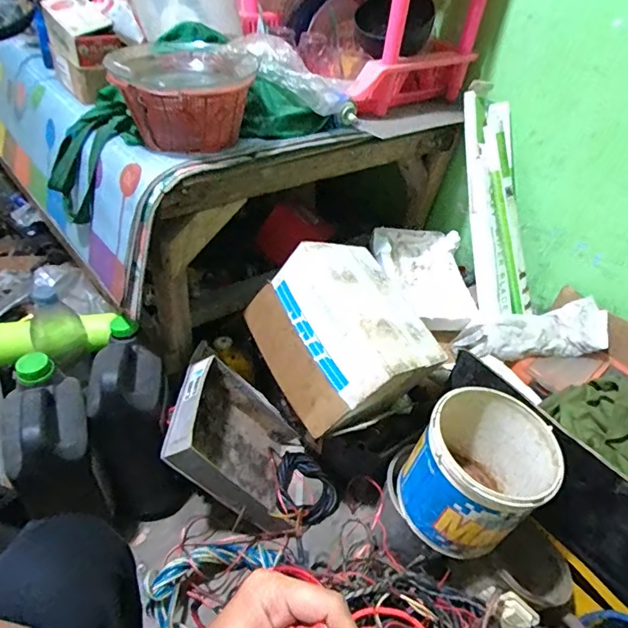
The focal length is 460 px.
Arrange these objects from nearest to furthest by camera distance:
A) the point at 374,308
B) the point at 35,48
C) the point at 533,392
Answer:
the point at 374,308, the point at 533,392, the point at 35,48

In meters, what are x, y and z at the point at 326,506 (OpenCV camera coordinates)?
(0.024, 0.370, 0.877)

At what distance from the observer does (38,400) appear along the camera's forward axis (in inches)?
26.38

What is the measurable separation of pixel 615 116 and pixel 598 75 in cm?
7.6

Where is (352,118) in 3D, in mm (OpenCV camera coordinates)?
(66, -335, 782)

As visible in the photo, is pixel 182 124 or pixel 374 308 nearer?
pixel 182 124

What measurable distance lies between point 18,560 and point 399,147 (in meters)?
0.84

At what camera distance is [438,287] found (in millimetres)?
1003

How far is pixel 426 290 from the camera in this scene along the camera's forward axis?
3.261 ft

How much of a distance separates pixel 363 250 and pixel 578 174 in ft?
1.45

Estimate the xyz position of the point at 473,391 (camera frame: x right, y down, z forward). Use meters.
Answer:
(0.242, 0.118, 0.694)

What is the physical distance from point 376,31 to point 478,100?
0.23 metres

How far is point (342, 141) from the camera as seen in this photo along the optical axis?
77.7cm

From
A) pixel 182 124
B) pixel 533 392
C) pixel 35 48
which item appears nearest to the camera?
pixel 182 124

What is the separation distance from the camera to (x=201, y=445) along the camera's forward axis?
0.79m

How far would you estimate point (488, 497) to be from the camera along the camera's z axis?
1.875 ft

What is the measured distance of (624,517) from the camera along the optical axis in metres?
0.67

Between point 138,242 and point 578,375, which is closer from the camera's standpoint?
point 138,242

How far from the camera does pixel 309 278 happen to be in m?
0.74

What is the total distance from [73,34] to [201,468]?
2.301 feet

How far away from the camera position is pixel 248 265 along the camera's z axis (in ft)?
3.49

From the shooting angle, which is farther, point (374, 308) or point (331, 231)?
point (331, 231)

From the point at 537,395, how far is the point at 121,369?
71.1cm
